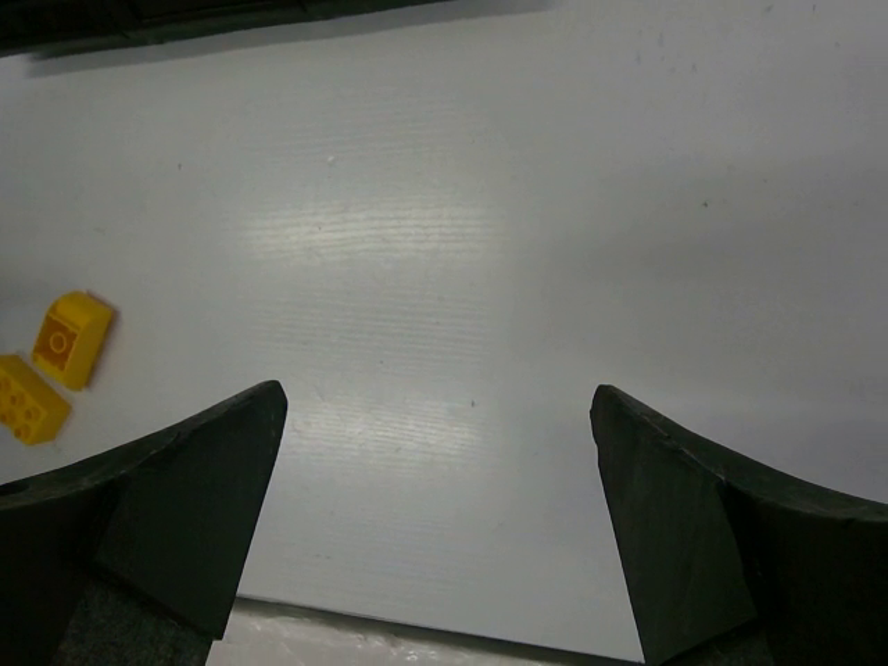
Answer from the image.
> In which direction and by how much should the end effector translate sideways to align with the yellow lego at (65, 353)?
Left by 0.258 m.
> i need the depth for the yellow lego at (65, 353)
0.364 m.
